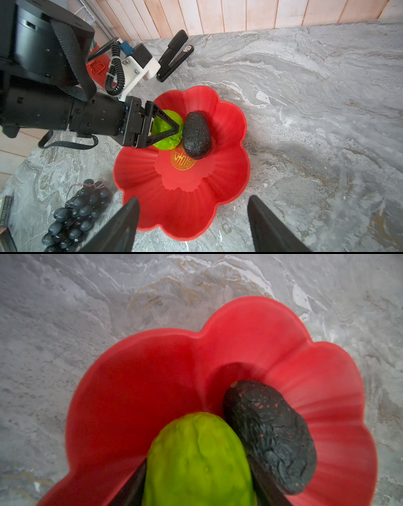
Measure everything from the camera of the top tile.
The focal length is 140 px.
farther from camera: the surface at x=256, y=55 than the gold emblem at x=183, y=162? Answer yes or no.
yes
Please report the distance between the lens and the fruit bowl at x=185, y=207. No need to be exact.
23 centimetres
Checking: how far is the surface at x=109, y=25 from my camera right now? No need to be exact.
66 centimetres
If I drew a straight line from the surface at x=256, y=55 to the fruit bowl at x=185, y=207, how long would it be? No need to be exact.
36 centimetres
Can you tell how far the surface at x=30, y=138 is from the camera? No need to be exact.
54 centimetres
